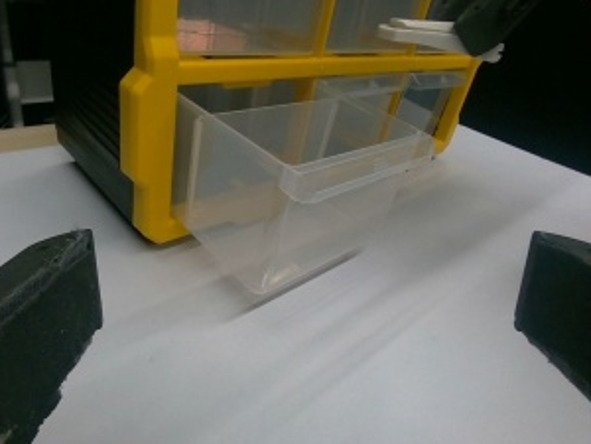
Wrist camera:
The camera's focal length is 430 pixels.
I need to know which is nearer the camera, point (385, 314) or point (136, 328). Tell me briefly. Answer: Between point (136, 328) and point (385, 314), the nearer to the camera turns out to be point (136, 328).
Quick one: point (337, 206) nearer the lens than point (257, 188)? Answer: No.
What's the distance between point (257, 188) and point (475, 174), in mm? Tell me briefly. Answer: The 3D distance between point (257, 188) and point (475, 174) comes to 370 mm.
Between point (389, 401) and point (475, 174), which is further from where the shot was taken? Tell me briefly. Answer: Of point (475, 174) and point (389, 401), the camera is farther from point (475, 174).
Length of the straight line joining point (337, 206) and point (162, 6), in mm? Tell me briefly. Answer: The Euclidean distance from point (337, 206) to point (162, 6) measures 134 mm.
